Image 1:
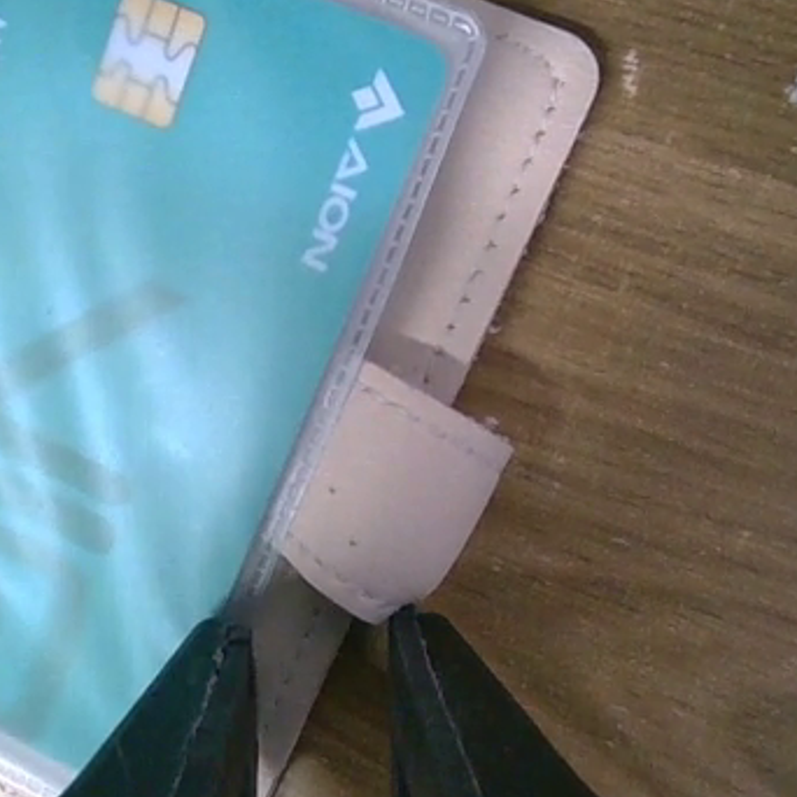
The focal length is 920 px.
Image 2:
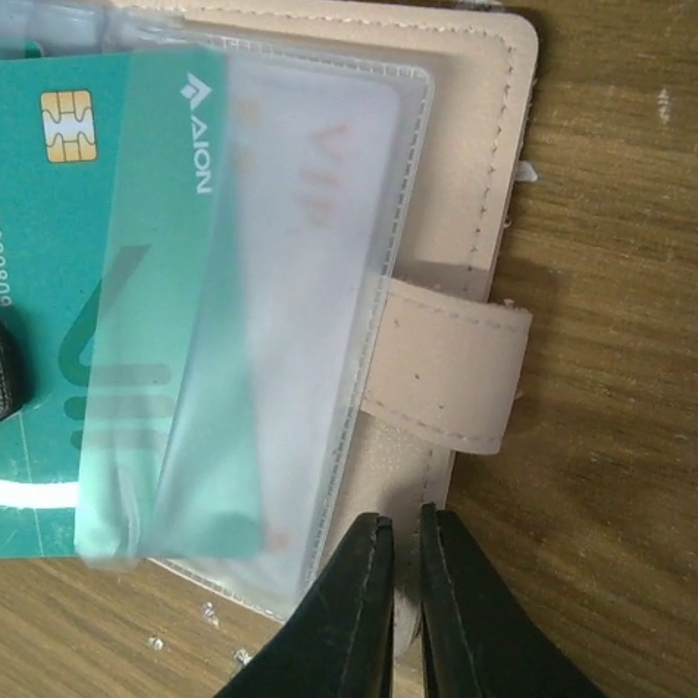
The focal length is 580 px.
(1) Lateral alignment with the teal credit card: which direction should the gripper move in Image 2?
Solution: left
